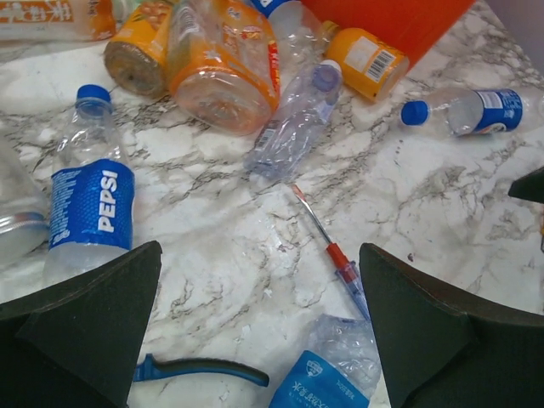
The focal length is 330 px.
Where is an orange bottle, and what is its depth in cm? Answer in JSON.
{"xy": [372, 65], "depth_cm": 38.8}
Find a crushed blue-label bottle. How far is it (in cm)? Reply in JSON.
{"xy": [93, 195], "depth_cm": 25.9}
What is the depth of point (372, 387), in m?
0.287
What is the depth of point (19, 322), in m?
0.067
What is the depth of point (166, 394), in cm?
26.9
